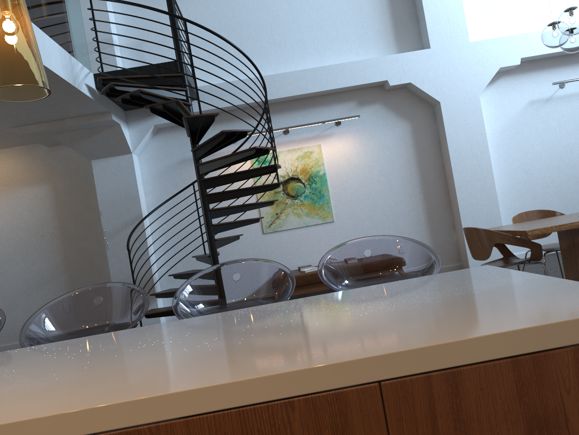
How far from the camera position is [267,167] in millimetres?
5891

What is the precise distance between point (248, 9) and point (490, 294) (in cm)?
729

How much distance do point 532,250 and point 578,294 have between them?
3475 mm

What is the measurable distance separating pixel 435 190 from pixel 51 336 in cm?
651

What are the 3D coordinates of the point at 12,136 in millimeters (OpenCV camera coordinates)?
(-3832, -1123, 6942)

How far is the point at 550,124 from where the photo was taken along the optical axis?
25.6 ft

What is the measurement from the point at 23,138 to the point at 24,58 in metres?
6.70

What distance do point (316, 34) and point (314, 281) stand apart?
3802 mm

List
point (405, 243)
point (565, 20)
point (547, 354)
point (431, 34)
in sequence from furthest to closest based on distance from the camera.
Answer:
point (431, 34)
point (565, 20)
point (405, 243)
point (547, 354)

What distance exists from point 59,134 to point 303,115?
3.49 m

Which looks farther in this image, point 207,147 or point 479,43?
point 479,43

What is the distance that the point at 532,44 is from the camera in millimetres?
7512

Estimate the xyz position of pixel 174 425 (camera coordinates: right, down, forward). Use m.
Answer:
(-0.22, 0.40, 0.96)

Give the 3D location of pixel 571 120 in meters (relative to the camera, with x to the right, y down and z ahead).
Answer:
(4.39, -1.50, 7.81)

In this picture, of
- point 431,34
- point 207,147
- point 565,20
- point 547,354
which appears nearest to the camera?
point 547,354

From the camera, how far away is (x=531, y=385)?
3.23ft

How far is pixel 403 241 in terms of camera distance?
2.35m

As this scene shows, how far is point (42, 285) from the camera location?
7526 millimetres

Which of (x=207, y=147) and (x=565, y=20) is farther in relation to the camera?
(x=207, y=147)

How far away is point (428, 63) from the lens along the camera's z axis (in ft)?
24.5

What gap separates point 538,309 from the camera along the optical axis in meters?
1.11

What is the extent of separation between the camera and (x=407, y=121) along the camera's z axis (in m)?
7.74

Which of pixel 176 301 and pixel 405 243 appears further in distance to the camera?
pixel 405 243
